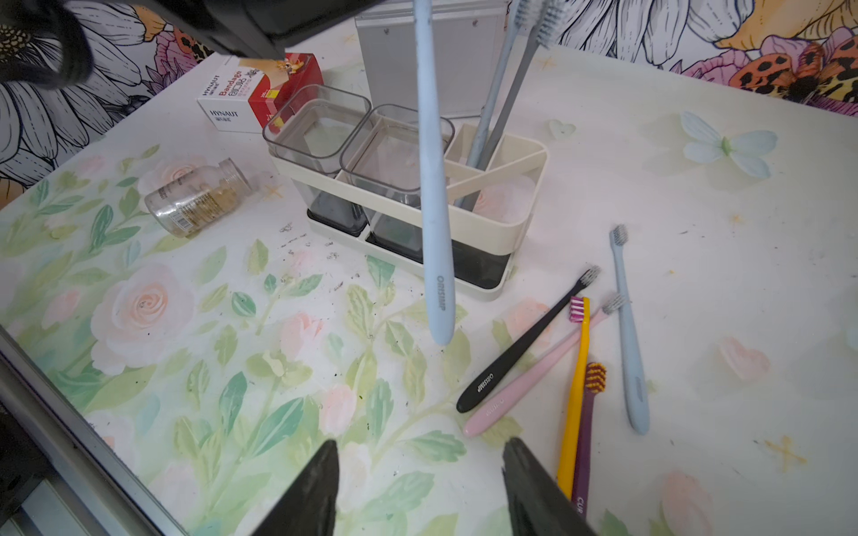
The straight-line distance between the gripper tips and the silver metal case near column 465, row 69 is 0.393 m.
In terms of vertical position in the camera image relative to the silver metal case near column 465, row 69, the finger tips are further down.
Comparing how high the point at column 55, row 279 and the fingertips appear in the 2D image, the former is higher.
